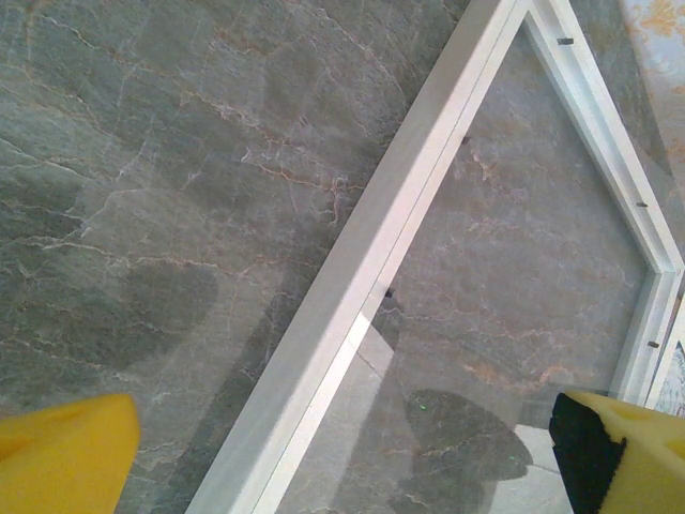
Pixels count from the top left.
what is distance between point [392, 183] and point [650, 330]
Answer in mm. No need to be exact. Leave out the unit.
332
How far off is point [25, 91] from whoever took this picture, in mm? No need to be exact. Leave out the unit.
121
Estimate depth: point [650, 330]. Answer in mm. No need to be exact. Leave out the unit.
372
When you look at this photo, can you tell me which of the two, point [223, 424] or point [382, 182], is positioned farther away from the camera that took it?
point [382, 182]
